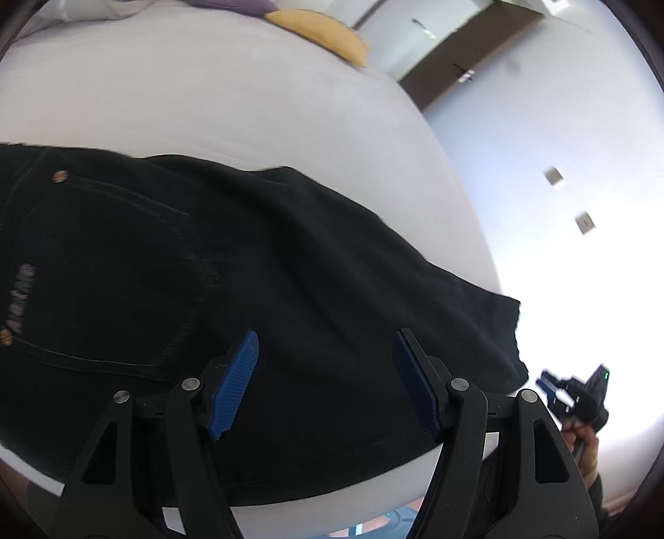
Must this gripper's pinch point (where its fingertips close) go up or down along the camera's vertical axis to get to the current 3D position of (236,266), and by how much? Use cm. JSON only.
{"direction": "up", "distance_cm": 3.6}

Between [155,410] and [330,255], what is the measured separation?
179 mm

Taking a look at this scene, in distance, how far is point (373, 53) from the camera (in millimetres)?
2437

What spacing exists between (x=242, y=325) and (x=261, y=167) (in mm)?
164

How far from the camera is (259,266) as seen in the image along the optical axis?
0.598ft

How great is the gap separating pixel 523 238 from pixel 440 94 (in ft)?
5.006

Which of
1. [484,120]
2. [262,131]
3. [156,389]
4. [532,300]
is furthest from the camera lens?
[484,120]

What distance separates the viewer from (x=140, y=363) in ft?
0.375

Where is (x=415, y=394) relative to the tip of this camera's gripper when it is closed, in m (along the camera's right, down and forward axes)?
(0.033, 0.012, -0.045)

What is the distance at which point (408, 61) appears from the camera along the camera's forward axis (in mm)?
2535

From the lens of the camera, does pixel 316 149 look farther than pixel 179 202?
Yes

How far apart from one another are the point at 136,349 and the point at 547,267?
1619 mm

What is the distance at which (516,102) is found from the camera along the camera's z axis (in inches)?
47.40

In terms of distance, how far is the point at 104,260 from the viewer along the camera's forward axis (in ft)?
0.390

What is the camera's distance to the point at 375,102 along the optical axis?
24.64 inches

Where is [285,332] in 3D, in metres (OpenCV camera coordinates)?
(-0.029, 0.044, 0.174)

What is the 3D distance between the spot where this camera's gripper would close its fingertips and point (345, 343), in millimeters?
73

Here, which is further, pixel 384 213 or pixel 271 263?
pixel 384 213

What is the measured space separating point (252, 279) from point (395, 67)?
12.521 feet

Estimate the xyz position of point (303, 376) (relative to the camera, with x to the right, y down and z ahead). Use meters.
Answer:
(-0.017, 0.074, 0.168)

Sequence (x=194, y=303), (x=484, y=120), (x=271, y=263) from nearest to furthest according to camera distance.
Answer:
1. (x=194, y=303)
2. (x=271, y=263)
3. (x=484, y=120)

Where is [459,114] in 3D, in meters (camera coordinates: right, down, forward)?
(1.106, -1.301, 1.681)

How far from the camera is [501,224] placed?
1.309 meters

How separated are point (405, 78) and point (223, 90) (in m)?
2.878

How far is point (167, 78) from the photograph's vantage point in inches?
8.58

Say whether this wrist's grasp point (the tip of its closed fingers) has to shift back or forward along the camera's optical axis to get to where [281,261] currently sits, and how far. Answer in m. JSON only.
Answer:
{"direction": "forward", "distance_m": 0.063}
